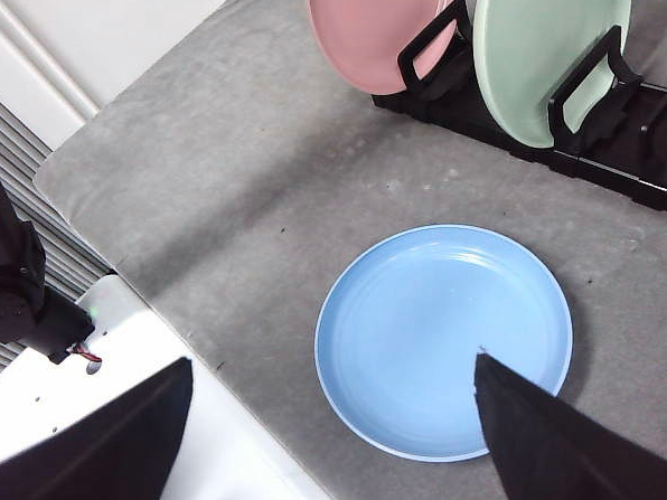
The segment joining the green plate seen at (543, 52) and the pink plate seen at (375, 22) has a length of 0.178 m.
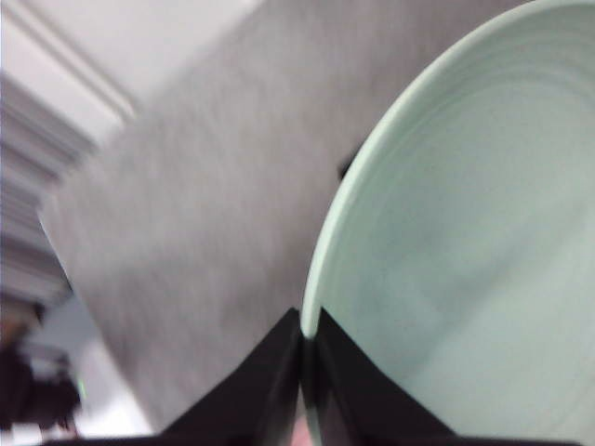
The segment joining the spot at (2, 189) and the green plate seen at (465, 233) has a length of 1.545 m.
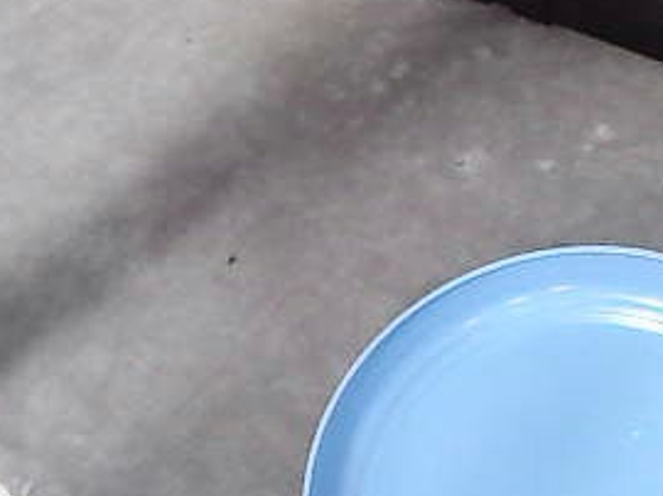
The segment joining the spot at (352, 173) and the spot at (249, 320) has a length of 0.094 m.
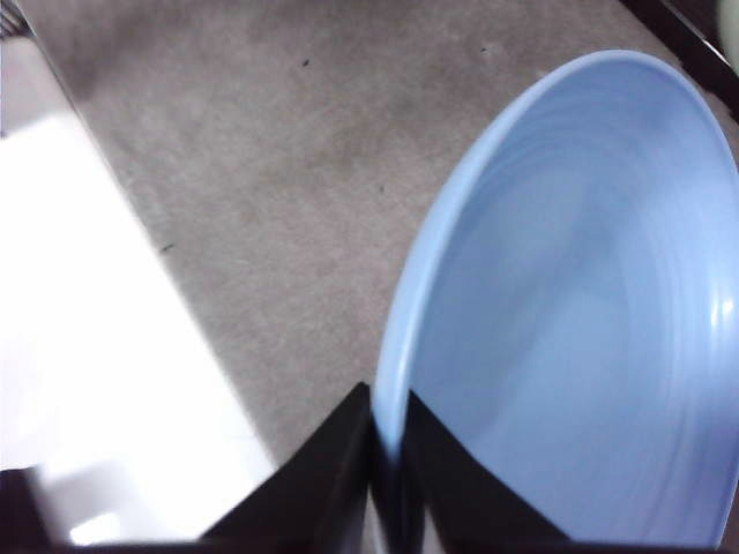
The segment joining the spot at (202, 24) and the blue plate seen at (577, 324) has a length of 0.353 m.
